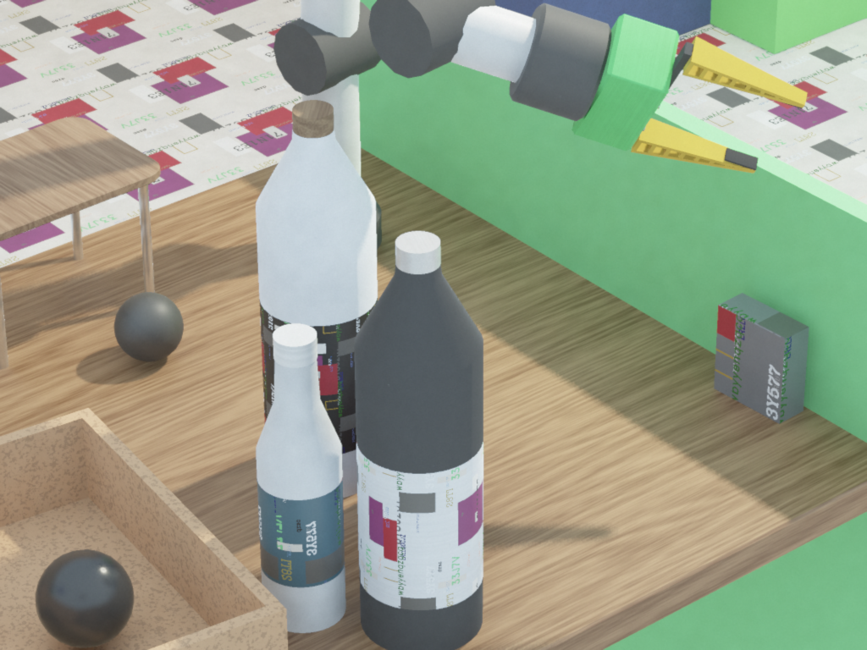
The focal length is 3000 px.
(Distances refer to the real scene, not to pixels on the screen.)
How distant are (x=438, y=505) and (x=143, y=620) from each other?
24.8 centimetres

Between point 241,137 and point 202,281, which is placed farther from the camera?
point 241,137

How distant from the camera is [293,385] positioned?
204.8 centimetres

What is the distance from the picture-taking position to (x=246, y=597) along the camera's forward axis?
2066 millimetres

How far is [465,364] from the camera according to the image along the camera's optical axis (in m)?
2.005

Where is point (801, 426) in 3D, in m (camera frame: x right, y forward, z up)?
(0.290, 2.364, -0.080)

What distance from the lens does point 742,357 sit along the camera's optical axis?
2.372 metres

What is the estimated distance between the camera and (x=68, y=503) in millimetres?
2273

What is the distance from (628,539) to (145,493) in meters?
0.362

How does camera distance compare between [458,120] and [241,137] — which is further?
[241,137]

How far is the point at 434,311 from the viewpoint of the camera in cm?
199.4

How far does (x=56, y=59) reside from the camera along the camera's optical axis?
4301 millimetres

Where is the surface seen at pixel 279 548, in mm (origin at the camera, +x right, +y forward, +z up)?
(-108, 2105, -157)

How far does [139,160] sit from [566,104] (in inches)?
18.46

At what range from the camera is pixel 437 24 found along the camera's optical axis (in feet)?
6.958

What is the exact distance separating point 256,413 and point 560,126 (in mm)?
368

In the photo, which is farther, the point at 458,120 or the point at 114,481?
the point at 458,120
